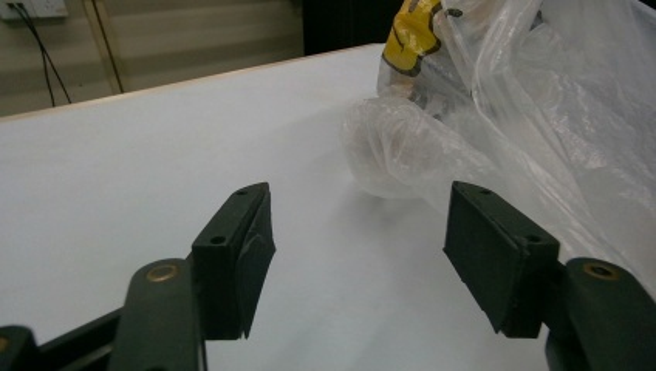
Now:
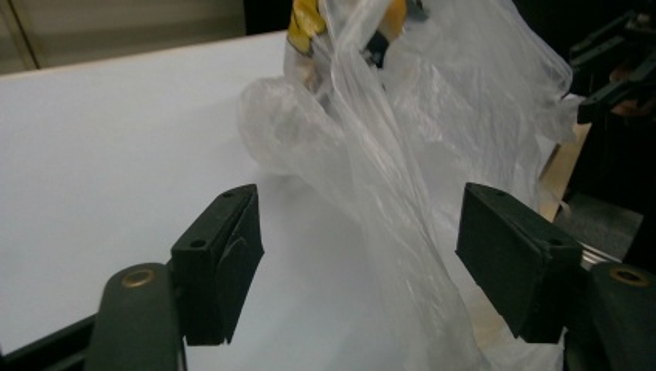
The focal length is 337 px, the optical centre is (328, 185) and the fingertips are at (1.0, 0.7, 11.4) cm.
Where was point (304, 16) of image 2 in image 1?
[407, 34]
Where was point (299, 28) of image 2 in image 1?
[402, 46]
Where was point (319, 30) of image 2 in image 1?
[429, 47]
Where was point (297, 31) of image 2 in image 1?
[400, 49]
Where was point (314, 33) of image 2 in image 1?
[422, 51]
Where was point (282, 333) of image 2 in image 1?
out of view
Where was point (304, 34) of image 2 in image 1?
[409, 52]
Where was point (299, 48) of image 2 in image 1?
[398, 66]
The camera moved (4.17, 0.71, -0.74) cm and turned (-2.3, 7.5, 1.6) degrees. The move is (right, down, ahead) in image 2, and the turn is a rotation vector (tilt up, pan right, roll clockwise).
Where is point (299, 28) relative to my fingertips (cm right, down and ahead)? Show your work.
Same point in image 1: (402, 46)
Lens distortion: small
Corrected for the turn = (402, 46) rotated by (2.3, -7.5, -1.6) degrees = (354, 31)
Shift in x = 354 - 299 = 55 px
Pixels from centre = 354 - 328 = 26 px
Depth = (focal length × move right - pixels from centre × move ahead) / shift = (337 × 4.17 - 26 × (-0.74)) / 55 = (1405.29 - (-19.24)) / 55 = 1424.53 / 55 = 25.9 cm
Right of the camera = (x - centre x) × depth / focal length = (299 - 328) × 25.9 / 337 = -2.2 cm
Down from the camera = (y - centre y) × depth / focal length = (28 - 185) × 25.9 / 337 = -12.1 cm
Offset = (right, down, depth) - fingertips = (-2.2, -12.1, 25.9) - (1.0, 0.7, 11.4) = (-3.2, -12.8, 14.5) cm
Would the fingertips close on that exact spot? no
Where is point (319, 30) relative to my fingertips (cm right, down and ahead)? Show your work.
Same point in image 1: (429, 47)
Lens distortion: small
Corrected for the turn = (429, 47) rotated by (2.3, -7.5, -1.6) degrees = (380, 33)
Shift in x = 380 - 319 = 61 px
Pixels from centre = 380 - 328 = 52 px
Depth = (focal length × move right - pixels from centre × move ahead) / shift = (337 × 4.17 - 52 × (-0.74)) / 61 = (1405.29 - (-38.48)) / 61 = 1443.77 / 61 = 23.7 cm
Right of the camera ≈ -0.6 cm
Down from the camera ≈ -11.1 cm
Offset = (right, down, depth) - fingertips = (-0.6, -11.1, 23.7) - (1.0, 0.7, 11.4) = (-1.6, -11.8, 12.3) cm
Would the fingertips close on that exact spot? no
